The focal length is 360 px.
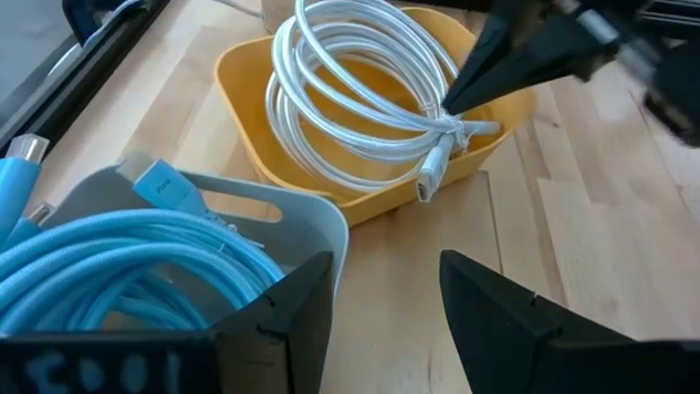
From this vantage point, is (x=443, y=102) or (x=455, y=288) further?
(x=443, y=102)

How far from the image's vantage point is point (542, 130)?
1.180 ft

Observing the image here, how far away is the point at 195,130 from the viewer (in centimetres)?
32.8

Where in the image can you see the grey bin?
(279, 215)

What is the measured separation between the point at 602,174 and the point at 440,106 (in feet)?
0.62

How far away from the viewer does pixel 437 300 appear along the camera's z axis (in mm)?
246

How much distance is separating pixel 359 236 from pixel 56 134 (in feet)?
0.90

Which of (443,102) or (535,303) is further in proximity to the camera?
(443,102)

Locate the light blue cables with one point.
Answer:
(119, 265)

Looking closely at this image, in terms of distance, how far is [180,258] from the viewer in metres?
0.16

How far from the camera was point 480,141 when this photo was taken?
0.921 feet

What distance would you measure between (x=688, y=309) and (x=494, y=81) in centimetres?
22.6

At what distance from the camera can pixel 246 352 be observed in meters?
0.04

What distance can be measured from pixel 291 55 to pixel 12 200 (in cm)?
15.9

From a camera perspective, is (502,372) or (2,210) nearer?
(502,372)

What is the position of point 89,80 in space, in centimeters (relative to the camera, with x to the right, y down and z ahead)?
(-24.6, -11.0, 33.9)

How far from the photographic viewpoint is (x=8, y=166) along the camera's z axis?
0.13 metres

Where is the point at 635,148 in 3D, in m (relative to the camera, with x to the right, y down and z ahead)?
(0.287, -0.048, 0.353)

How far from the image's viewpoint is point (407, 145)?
22.9cm
